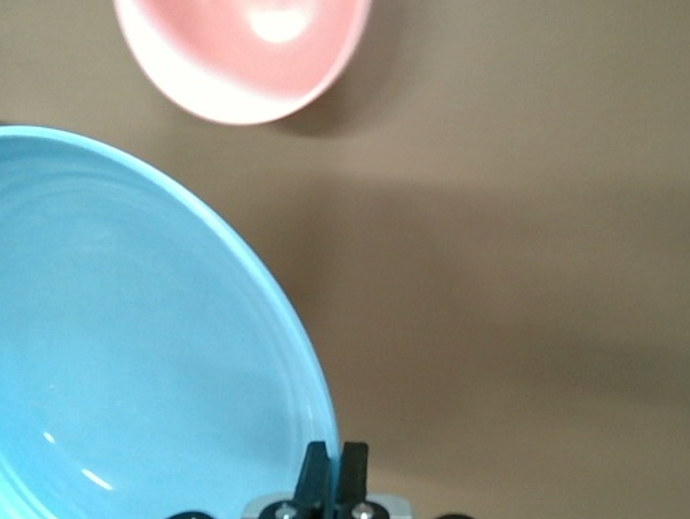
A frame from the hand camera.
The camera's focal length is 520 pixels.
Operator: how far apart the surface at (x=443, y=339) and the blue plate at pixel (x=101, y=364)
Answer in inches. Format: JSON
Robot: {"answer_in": 8.6}
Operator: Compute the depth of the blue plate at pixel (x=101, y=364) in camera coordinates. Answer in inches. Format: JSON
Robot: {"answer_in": 7.0}
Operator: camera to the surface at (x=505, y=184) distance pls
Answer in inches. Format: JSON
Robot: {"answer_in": 11.9}
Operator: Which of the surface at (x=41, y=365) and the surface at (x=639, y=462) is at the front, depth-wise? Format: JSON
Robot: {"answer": "surface at (x=41, y=365)"}
